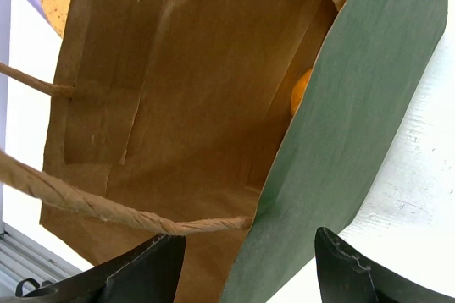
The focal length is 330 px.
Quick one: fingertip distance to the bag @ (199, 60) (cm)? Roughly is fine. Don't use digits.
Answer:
Twelve centimetres.
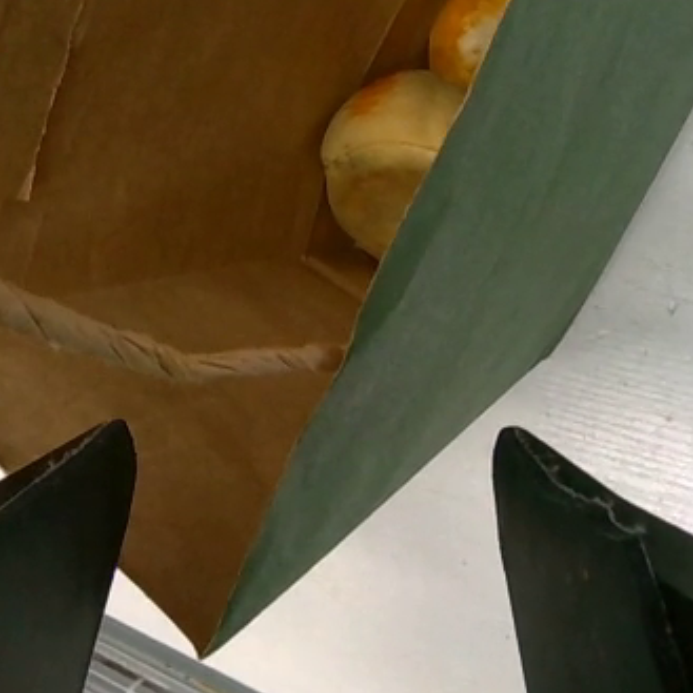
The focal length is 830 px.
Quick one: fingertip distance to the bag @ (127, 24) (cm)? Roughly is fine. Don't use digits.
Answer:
Thirteen centimetres.
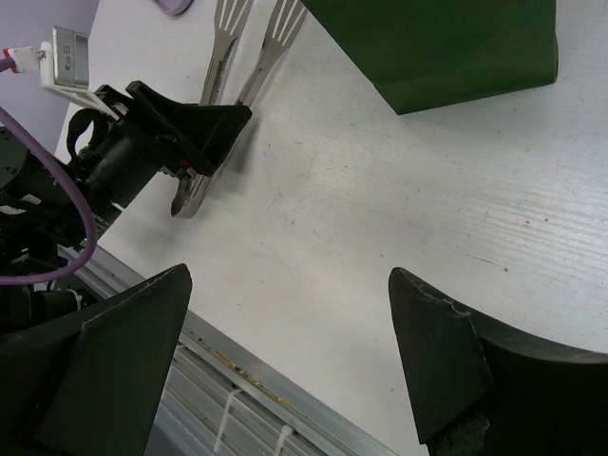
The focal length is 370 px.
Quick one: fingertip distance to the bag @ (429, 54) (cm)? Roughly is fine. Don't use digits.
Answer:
Seventeen centimetres.
